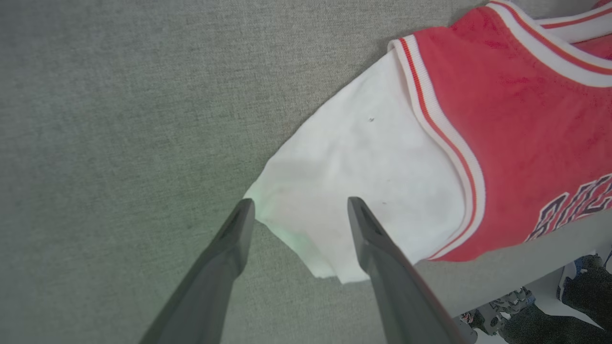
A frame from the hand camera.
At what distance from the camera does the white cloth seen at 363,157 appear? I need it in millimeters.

In this image, the depth of the white cloth seen at 363,157 is roughly 136 mm.

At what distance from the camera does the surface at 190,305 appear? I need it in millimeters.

From the lens, the surface at 190,305 is about 59 mm away.

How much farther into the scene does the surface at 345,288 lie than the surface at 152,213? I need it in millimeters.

Along the optical axis, the surface at 345,288 is offset behind the surface at 152,213 by 43 mm.

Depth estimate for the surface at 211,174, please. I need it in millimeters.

The surface at 211,174 lies at roughly 129 mm from the camera.

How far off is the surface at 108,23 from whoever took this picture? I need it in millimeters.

The surface at 108,23 has a depth from the camera of 109 mm.

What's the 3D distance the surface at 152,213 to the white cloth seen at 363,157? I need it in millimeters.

The distance separating the surface at 152,213 and the white cloth seen at 363,157 is roughly 121 mm.

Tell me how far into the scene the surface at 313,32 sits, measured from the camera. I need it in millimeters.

In this image, the depth of the surface at 313,32 is roughly 131 mm.

